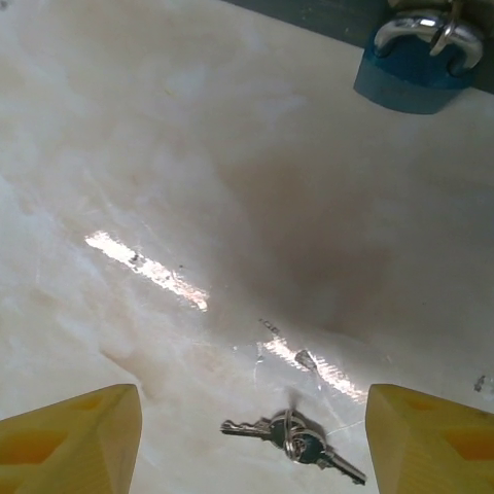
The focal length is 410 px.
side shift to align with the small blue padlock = 36 millimeters to the right
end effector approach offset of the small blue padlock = 27 millimeters
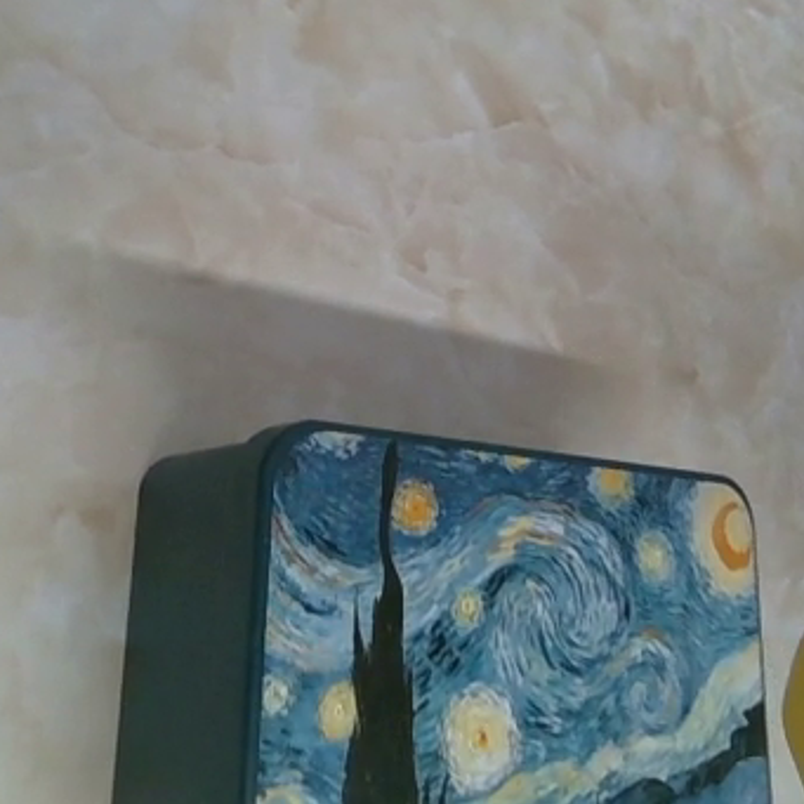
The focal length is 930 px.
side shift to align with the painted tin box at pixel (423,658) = 21 millimeters to the right
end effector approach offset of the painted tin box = 84 millimeters
